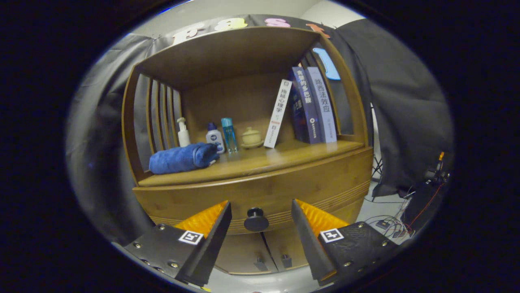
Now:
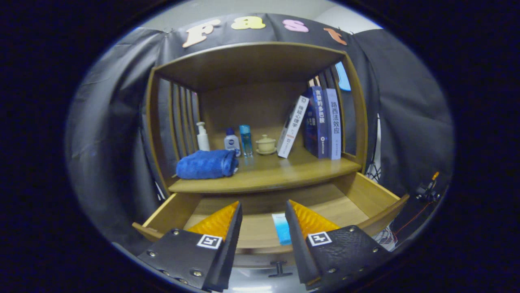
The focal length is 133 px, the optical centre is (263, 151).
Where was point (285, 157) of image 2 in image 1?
[272, 146]
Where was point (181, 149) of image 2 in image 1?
[158, 145]
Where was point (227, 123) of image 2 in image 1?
[211, 119]
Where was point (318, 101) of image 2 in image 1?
[301, 81]
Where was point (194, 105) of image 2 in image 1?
[175, 103]
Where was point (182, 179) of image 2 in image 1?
[155, 175]
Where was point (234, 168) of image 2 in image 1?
[211, 160]
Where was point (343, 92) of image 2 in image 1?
[331, 81]
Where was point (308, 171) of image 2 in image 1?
[298, 154]
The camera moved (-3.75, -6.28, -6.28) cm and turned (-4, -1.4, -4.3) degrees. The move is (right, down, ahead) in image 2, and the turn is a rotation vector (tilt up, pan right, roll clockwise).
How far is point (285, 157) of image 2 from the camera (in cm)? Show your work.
Same point in image 1: (272, 146)
Lens distortion: small
With the camera's turn undone = (272, 146) rotated by (4, 1.4, 4.3) degrees = (276, 137)
Shift in y = 137 - 157 = -20 px
Pixels from centre = 137 - 151 = -14 px
Depth = (focal length * move down - pixels from centre * move ahead) / shift = (133 * (-6.28) - (-14) * (-6.28)) / (-20) = (-835.24 - 87.92) / (-20) = -923.16 / (-20) = 46.2 cm
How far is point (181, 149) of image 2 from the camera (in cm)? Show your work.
Same point in image 1: (158, 145)
Lens distortion: too large to triangulate
Estimated depth ~ 38.8 cm
